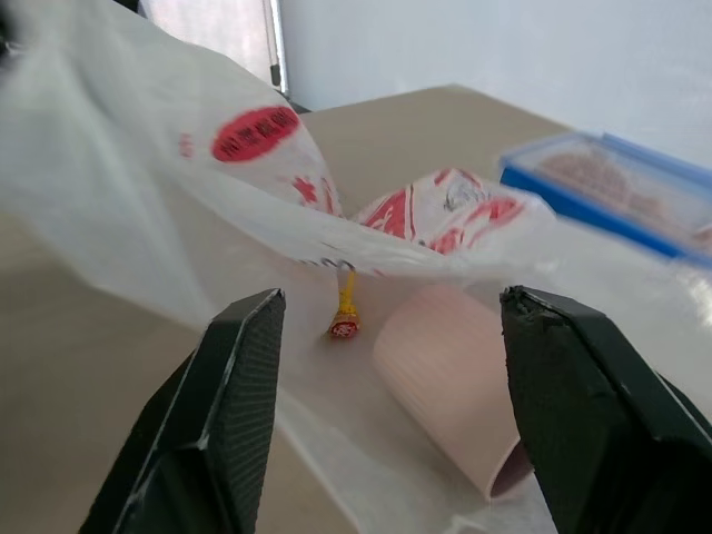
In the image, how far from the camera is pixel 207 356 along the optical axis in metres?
0.068

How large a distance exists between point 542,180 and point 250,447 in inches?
14.58

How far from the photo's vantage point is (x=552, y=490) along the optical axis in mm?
73

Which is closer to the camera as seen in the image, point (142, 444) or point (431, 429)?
point (142, 444)

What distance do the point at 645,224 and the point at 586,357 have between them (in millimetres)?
329

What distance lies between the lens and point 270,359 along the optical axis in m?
0.087

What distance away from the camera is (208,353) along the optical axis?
0.069m

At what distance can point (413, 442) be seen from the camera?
0.242m

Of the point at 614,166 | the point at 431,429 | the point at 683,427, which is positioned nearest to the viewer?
the point at 683,427

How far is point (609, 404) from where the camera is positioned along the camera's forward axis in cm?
6.1

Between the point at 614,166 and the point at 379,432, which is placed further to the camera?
the point at 614,166

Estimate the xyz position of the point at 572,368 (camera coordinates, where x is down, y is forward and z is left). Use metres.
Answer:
(0.016, 0.067, -0.034)

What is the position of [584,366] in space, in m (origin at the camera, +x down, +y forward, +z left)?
(0.015, 0.066, -0.035)

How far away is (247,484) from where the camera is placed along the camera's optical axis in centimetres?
6.8

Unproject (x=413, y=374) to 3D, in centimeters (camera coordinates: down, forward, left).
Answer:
(5.4, 22.1, -3.2)

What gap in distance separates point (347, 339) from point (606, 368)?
0.782 ft

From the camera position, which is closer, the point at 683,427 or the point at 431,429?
the point at 683,427

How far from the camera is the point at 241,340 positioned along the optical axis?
0.234ft

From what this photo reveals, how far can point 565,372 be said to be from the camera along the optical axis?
0.068 metres

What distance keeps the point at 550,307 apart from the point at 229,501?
0.203 feet

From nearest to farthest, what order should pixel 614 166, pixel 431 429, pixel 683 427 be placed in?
pixel 683 427 → pixel 431 429 → pixel 614 166

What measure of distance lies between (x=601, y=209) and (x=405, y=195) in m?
0.173

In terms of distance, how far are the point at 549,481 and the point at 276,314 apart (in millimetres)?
60
